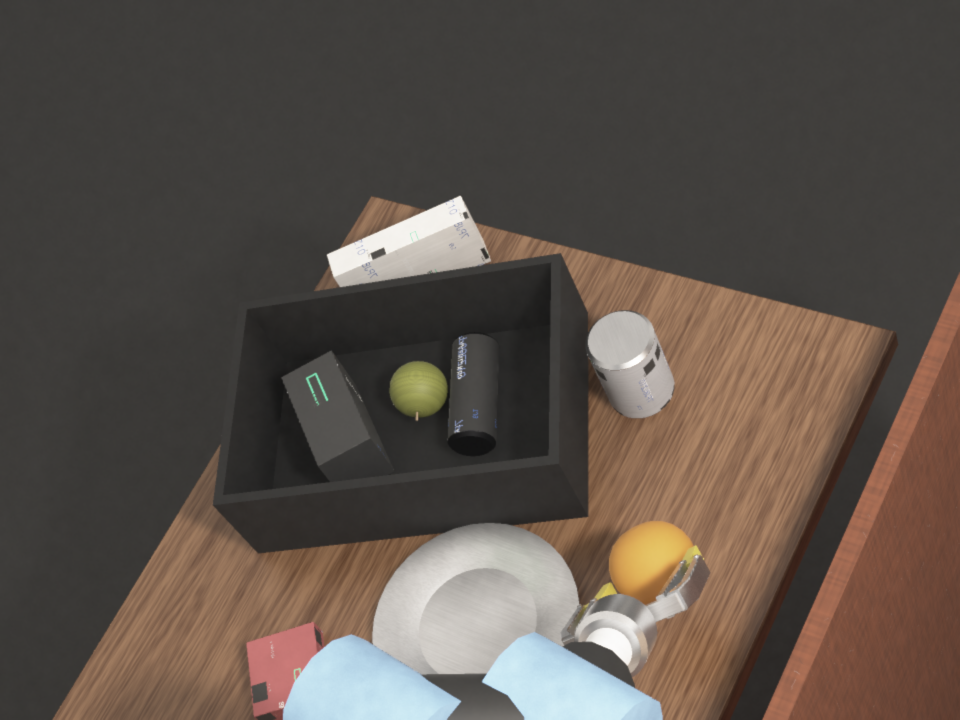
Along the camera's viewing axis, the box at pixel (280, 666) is 178 cm out.
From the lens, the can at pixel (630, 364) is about 175 cm away.
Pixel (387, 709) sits 125 cm from the camera.
